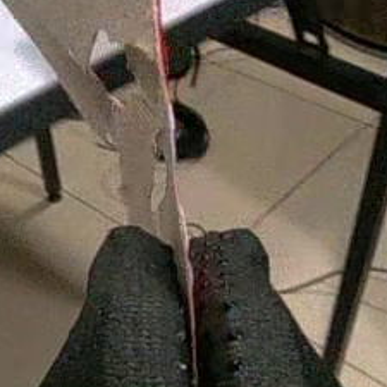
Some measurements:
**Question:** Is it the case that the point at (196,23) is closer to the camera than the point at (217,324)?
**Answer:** No.

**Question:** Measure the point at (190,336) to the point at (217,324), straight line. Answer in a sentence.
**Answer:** It comes to 0.3 cm.

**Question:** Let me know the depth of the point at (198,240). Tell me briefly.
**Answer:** 9.1 cm.

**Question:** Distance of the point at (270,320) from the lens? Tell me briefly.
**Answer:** 7.4 cm or so.

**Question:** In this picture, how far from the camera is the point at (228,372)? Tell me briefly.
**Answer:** Roughly 6.7 cm.

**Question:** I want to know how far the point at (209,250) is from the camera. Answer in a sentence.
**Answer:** It's roughly 8.7 cm from the lens.

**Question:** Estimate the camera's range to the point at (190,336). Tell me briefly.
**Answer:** Maybe 7.4 cm.

